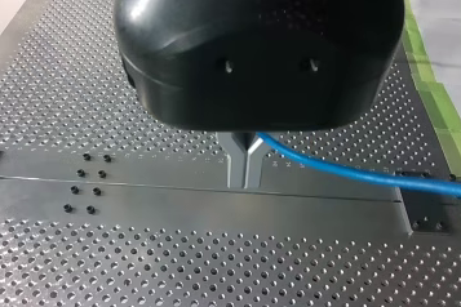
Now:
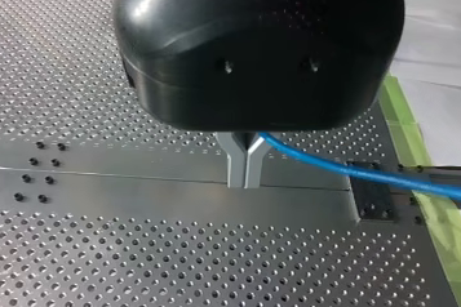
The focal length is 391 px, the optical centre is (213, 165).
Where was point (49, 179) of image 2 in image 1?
[97, 191]
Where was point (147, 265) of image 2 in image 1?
[195, 277]
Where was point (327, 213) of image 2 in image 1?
[377, 225]
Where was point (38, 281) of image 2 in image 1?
[89, 293]
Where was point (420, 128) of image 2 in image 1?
out of view
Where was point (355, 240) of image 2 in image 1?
[409, 254]
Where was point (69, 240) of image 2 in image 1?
[117, 251]
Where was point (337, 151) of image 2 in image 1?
[385, 160]
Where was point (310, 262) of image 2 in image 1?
[362, 277]
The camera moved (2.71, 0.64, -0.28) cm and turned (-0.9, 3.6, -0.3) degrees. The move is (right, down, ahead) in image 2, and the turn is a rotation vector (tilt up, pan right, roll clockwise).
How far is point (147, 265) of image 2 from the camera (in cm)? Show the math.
In image 1: (195, 277)
Lens distortion: small
With the camera's turn undone = (195, 277) rotated by (0.9, -3.6, 0.3) degrees = (170, 271)
Disparity in x = 170 − 147 = 23 px
Pixels from centre = 170 − 213 = -43 px
Depth = (focal length × move right − pixels from centre × move ahead) / disparity = (391 × 2.71 − (-43) × (-0.28)) / 23 = (1059.61 − 12.04) / 23 = 1047.57 / 23 = 45.5 cm
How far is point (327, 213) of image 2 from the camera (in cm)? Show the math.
In image 1: (377, 225)
Lens distortion: small
With the camera's turn undone = (377, 225) rotated by (0.9, -3.6, 0.3) degrees = (348, 218)
Disparity in x = 348 − 327 = 21 px
Pixels from centre = 348 − 213 = 135 px
Depth = (focal length × move right − pixels from centre × move ahead) / disparity = (391 × 2.71 − 135 × (-0.28)) / 21 = (1059.61 − (-37.8)) / 21 = 1097.41 / 21 = 52.3 cm
